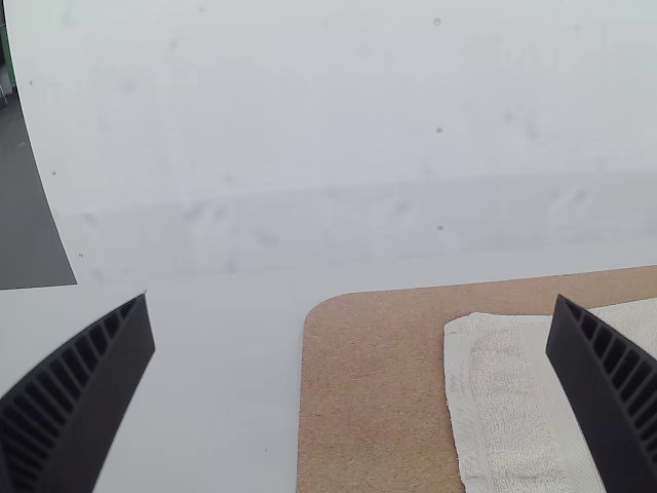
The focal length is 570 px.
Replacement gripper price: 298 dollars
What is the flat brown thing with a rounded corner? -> A brown board or mat
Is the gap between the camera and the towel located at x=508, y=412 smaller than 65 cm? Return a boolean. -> true
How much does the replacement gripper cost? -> The replacement gripper costs 298 dollars.
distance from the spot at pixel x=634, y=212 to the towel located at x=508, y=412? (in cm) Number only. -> 59.3
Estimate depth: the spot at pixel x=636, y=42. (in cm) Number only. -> 63.0
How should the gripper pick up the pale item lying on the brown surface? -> Pinch a loose edge or corner of it and lift gently so that it doesn't bunch up or drag.
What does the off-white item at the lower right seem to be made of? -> It seems to be made of soft woven fabric.
